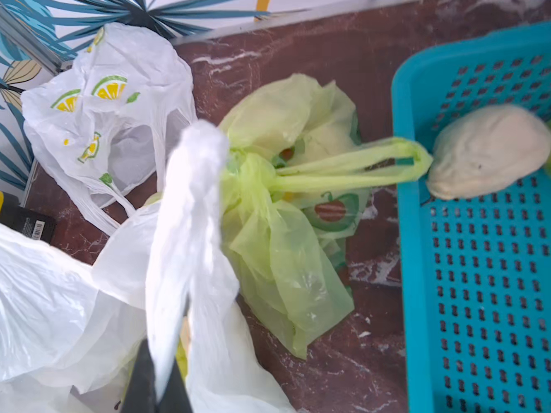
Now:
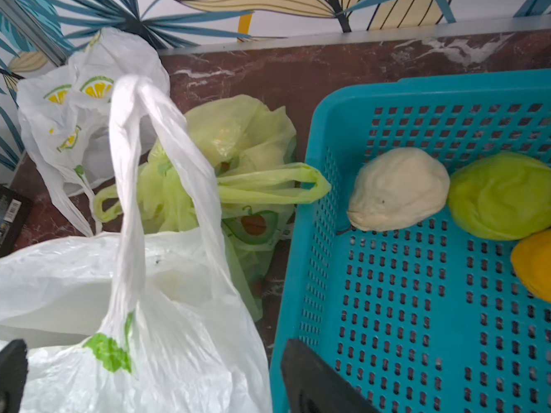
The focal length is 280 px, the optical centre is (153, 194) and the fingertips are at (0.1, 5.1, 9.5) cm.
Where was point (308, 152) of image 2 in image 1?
[395, 124]
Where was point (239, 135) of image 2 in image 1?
[308, 117]
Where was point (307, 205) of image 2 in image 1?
[410, 183]
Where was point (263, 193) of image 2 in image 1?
[354, 177]
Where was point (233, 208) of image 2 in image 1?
[309, 197]
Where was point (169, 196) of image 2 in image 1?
[251, 194]
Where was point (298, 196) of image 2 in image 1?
[401, 174]
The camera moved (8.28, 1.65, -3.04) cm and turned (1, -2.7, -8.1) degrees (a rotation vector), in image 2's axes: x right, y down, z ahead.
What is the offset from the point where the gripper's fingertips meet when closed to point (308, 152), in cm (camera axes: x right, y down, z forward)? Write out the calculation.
In image 1: (395, 124)
Lens distortion: small
With the camera's turn undone = (395, 124) rotated by (-1, 2.7, 8.1) degrees = (426, 163)
Disparity in x = 426 - 308 = 118 px
Pixels from centre = 426 - 153 = 273 px
Depth = (focal length * move right - pixels from centre * move ahead) / disparity = (280 * 8.28 - 273 * (-3.04)) / 118 = (2318.4 - (-829.92)) / 118 = 3148.32 / 118 = 26.7 cm
Right of the camera ≈ 14.9 cm
Down from the camera ≈ -3.8 cm
From the fingertips = (right, down, depth) - fingertips = (14.9, -3.8, 26.7) - (0.1, 5.1, 9.5) = (14.8, -8.9, 17.2) cm
Between the fingers? no
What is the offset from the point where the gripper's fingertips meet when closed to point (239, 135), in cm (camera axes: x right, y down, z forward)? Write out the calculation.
In image 1: (308, 117)
Lens distortion: small
With the camera's turn undone = (308, 117) rotated by (-1, 2.7, 8.1) degrees = (334, 144)
Disparity in x = 334 - 239 = 95 px
Pixels from centre = 334 - 153 = 181 px
Depth = (focal length * move right - pixels from centre * move ahead) / disparity = (280 * 8.28 - 181 * (-3.04)) / 95 = (2318.4 - (-550.24)) / 95 = 2868.64 / 95 = 30.2 cm
Right of the camera ≈ 9.3 cm
Down from the camera ≈ -6.0 cm
From the fingertips = (right, down, depth) - fingertips = (9.3, -6.0, 30.2) - (0.1, 5.1, 9.5) = (9.2, -11.1, 20.7) cm
Between the fingers? no
